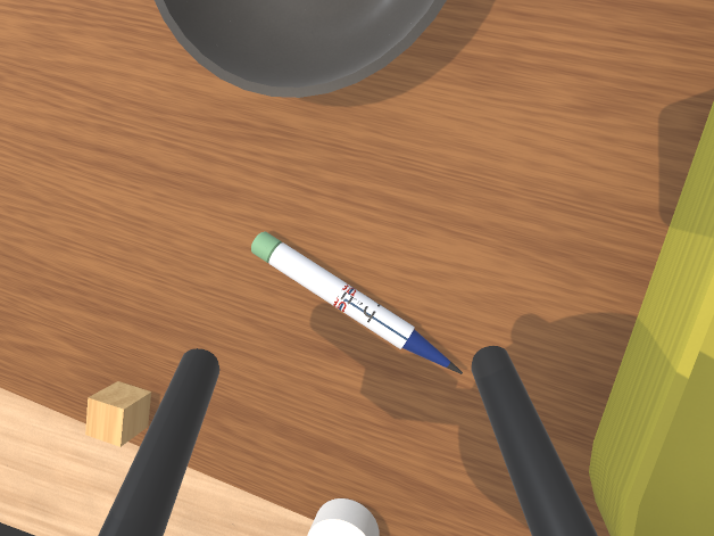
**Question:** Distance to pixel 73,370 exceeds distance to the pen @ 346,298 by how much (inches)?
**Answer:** 1.8 inches.

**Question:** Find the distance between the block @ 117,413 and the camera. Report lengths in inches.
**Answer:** 7.5 inches.

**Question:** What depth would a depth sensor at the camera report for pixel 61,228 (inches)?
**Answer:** 8.0 inches.

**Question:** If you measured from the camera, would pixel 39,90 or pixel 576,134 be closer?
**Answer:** Pixel 576,134.

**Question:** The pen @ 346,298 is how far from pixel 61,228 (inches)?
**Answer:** 5.4 inches.

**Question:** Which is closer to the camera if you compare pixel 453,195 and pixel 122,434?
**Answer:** Pixel 453,195.

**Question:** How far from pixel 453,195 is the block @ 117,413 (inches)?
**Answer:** 6.4 inches.

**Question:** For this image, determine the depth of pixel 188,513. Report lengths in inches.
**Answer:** 8.4 inches.

